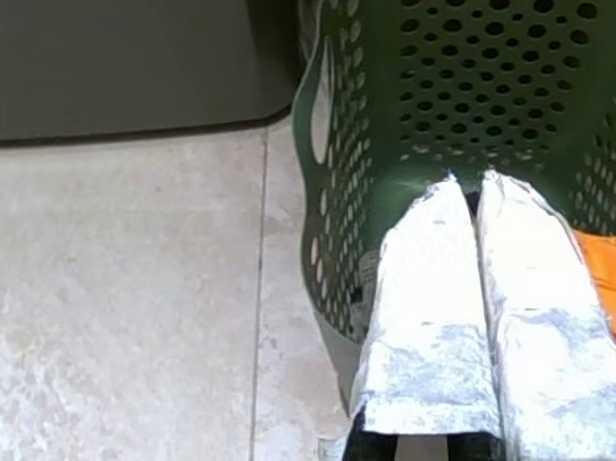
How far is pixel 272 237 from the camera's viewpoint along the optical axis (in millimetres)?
930

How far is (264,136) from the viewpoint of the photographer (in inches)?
39.37

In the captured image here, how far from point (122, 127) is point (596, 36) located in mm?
522

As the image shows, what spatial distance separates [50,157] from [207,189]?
0.604 feet

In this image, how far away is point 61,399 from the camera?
84.9 cm

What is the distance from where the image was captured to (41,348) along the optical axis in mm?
878

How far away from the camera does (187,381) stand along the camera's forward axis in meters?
0.851

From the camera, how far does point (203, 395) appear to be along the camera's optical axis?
0.841 metres

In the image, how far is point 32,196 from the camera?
97.1 cm

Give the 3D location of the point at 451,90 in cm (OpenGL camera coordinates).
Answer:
(14.6, 14.3, -85.4)

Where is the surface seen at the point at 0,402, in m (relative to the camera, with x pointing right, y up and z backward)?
(-0.293, -0.166, -0.851)

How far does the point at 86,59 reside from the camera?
2.910ft

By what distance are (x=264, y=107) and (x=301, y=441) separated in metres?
0.378

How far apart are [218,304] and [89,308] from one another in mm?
131

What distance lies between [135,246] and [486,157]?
0.392 m

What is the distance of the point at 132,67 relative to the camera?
899 mm

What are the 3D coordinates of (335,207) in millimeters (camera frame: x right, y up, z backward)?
(23, 19, -680)

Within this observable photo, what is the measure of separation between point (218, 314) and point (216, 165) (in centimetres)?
18.7
